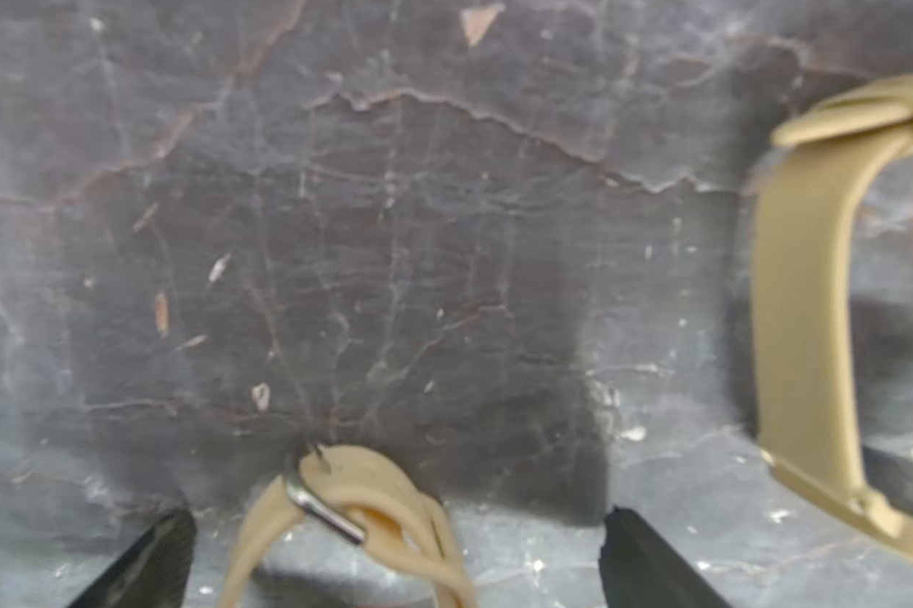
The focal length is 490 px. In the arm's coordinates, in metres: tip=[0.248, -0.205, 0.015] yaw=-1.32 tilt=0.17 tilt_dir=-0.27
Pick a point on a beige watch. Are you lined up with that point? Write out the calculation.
Beige watch: at (238, 570)
Where the gripper would land: (392, 525)
Gap right in the image ~ -0.027 m
Gap up in the image ~ 0.006 m (measured in the arm's xy plane; from this camera angle, the point appears below the landing spot)
Image right, in the arm's axes = (cos(yaw), sin(yaw)) = (cos(-1.32), sin(-1.32)) = (0.248, -0.969)
Image up, in the arm's axes = (-sin(yaw), cos(yaw)) = (0.969, 0.248)
Move = gap right * image right + gap up * image up = -0.027 * (0.248, -0.969) + 0.006 * (0.969, 0.248) = (-0.001, 0.028) m
New position = tip + move = (0.248, -0.205) + (-0.001, 0.028) = (0.247, -0.177) m
Length of the move = sqrt((-0.001)**2 + 0.028**2) = 0.028 m
Lined up (within 0.02 m)? 0.028 >= 0.02, so no
